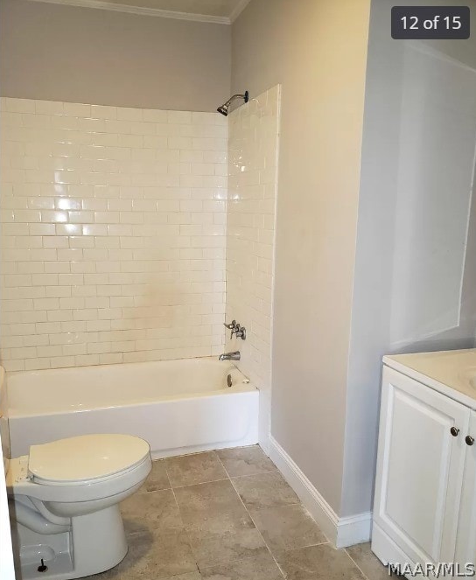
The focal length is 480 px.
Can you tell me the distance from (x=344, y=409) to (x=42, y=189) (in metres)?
2.29

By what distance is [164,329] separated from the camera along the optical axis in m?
3.45

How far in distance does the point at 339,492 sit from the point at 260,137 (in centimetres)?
194

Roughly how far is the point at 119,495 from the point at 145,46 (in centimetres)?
272

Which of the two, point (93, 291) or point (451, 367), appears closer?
point (451, 367)

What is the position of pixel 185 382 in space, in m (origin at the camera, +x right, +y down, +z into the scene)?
(-0.38, 0.66, 3.41)

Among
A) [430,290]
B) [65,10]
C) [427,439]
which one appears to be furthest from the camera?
[65,10]

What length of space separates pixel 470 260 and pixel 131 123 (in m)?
2.27

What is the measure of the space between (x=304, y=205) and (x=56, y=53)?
1.94 m

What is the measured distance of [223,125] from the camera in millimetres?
3371

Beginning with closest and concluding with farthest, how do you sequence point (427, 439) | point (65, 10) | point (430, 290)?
point (427, 439), point (430, 290), point (65, 10)

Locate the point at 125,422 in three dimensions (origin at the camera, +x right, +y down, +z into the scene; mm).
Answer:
(-635, 747, 2703)

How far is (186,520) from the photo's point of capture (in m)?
2.24

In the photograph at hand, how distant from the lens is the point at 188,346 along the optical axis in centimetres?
353

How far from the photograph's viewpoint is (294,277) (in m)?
2.42

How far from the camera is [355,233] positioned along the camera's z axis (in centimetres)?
187

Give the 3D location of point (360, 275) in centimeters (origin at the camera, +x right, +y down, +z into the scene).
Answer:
(49, -6, 189)

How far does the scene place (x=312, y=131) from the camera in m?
2.19

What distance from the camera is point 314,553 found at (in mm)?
2016

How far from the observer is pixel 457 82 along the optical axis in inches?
73.5

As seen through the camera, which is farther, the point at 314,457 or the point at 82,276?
the point at 82,276

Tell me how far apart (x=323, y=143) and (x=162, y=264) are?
1642 millimetres
